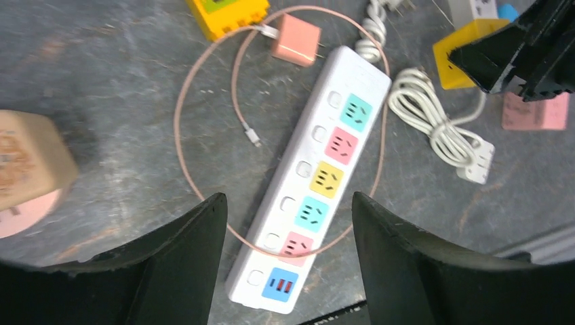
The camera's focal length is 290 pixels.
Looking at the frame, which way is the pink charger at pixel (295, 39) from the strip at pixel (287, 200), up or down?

up

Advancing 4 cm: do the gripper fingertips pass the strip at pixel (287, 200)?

Nope

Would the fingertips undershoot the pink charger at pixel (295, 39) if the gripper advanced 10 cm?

Yep

